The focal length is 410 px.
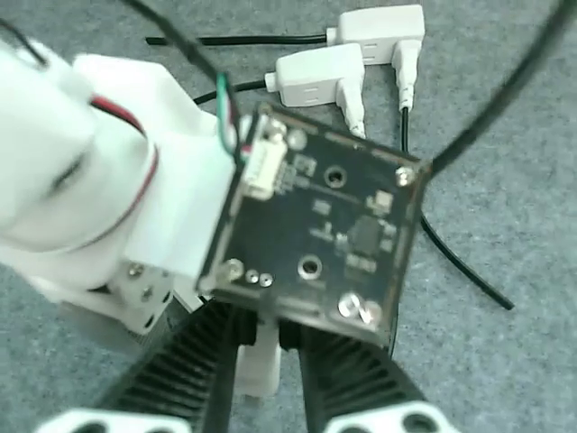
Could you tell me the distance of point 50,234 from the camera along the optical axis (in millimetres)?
96

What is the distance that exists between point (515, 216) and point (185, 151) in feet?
0.585

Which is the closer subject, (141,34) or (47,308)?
(47,308)

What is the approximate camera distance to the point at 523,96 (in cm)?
24.1

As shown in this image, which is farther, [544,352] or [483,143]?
[483,143]

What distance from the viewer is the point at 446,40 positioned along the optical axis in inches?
10.23

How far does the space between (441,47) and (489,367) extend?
0.190 meters

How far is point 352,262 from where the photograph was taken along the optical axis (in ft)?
0.264

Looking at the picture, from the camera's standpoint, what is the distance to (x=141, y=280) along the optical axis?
4.48 inches

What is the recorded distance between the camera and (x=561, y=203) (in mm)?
213

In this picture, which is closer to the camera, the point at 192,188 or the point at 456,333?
the point at 192,188

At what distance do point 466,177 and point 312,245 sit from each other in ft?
0.555

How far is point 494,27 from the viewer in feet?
0.859

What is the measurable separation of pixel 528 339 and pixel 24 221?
0.661 feet

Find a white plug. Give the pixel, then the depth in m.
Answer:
[257, 364], 0.132 m

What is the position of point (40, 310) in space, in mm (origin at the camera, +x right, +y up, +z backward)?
(-132, -48, -208)

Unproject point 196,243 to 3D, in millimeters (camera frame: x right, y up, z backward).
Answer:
(-24, -6, -94)

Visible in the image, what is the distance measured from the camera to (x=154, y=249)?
98 millimetres
